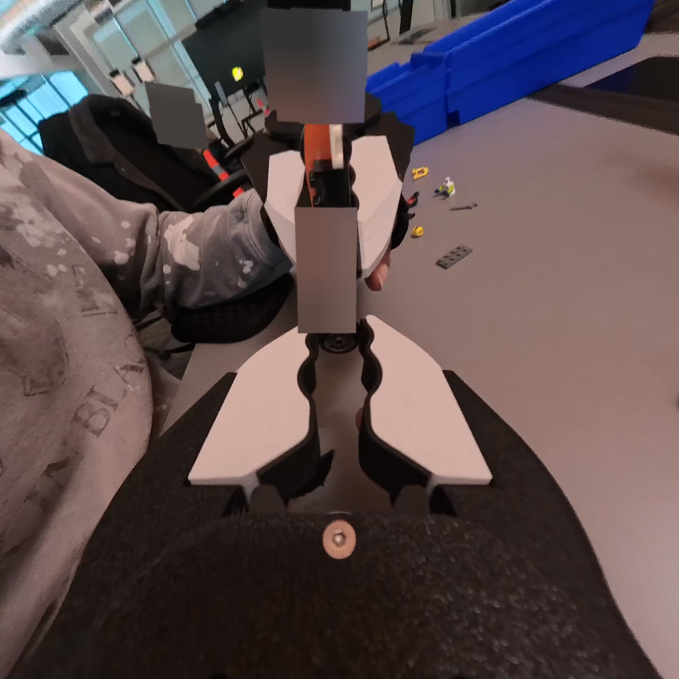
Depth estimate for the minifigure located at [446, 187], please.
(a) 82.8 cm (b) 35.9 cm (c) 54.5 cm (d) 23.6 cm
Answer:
b
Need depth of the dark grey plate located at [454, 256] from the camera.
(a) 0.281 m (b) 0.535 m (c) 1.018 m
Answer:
a
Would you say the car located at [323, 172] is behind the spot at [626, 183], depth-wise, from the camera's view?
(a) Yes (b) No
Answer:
b
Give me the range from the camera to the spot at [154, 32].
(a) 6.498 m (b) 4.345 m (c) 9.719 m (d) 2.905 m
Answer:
b
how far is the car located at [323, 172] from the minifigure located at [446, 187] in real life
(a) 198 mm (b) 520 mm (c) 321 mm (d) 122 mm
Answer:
c
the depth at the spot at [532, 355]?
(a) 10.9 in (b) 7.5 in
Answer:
b
